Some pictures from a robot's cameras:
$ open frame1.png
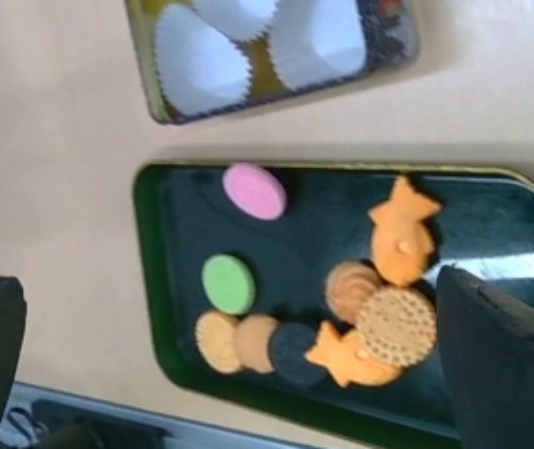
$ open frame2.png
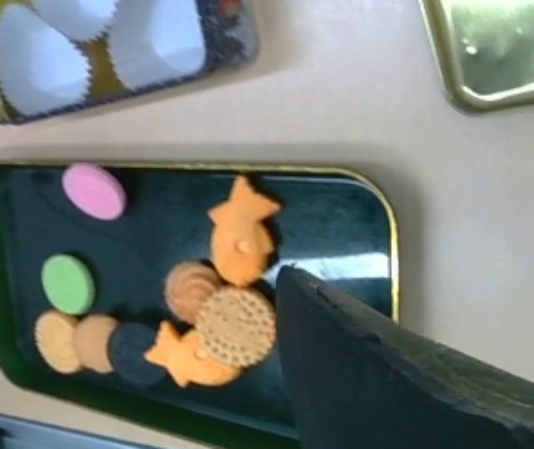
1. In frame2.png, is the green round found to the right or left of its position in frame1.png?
left
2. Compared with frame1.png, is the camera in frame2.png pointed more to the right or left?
right
